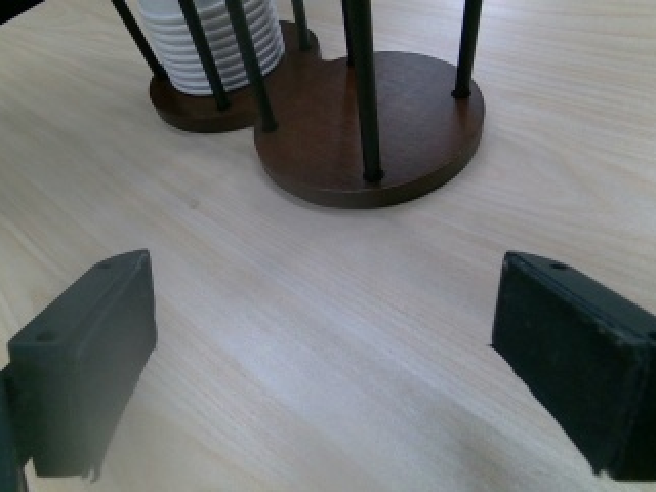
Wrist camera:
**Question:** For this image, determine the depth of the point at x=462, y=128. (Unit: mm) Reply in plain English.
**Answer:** The camera is separated from the point at x=462, y=128 by 196 millimetres.

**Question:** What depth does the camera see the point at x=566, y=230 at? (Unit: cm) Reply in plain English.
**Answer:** From where the picture was taken, the point at x=566, y=230 is about 16.9 centimetres away.

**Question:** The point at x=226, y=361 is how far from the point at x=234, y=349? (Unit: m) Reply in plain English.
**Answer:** The straight-line distance between the point at x=234, y=349 and the point at x=226, y=361 is 0.005 metres.

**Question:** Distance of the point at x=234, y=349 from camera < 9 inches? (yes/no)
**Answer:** Yes

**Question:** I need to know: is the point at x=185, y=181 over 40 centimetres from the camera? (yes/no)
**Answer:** No

